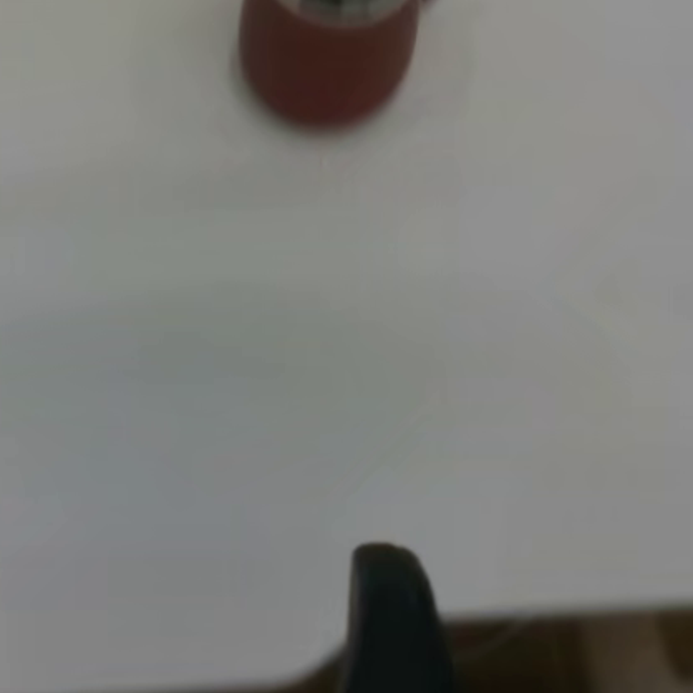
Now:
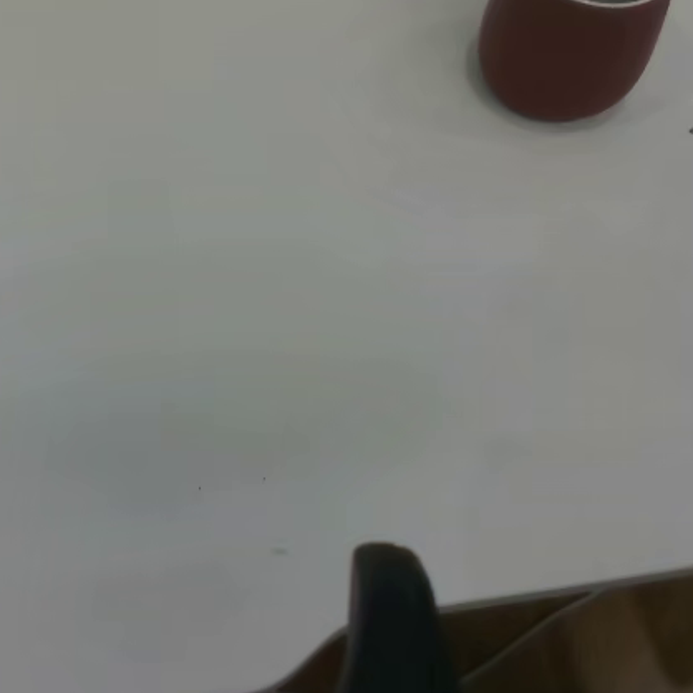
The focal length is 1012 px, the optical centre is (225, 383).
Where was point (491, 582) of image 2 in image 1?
[518, 596]
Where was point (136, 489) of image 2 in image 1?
[174, 473]
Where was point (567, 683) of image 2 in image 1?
[573, 667]
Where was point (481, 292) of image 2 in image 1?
[536, 300]
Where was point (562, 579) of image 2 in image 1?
[589, 599]
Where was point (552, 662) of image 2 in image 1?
[561, 645]
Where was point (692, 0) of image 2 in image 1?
out of view
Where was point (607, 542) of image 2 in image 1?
[638, 566]
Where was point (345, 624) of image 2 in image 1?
on the gripper
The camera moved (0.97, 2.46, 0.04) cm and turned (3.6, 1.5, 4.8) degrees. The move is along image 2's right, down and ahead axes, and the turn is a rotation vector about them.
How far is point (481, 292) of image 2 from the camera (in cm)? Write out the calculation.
Same point in image 1: (536, 300)
Lens distortion: small
Without the rotation = (536, 300) rotated by (-3.6, -1.5, -4.8) degrees = (501, 340)
Parallax in y = 340 − 292 = 48 px
Pixels from centre = 340 − 383 = -43 px
Depth = (focal length × move down − pixels from centre × move ahead) / parallax = (1012 × 2.46 − (-43) × 0.04) / 48 = (2489.52 − (-1.72)) / 48 = 2491.24 / 48 = 51.9 cm
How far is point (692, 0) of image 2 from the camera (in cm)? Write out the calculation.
Same point in image 1: out of view, so can't triangulate
Estimated depth ≈ 61.1 cm
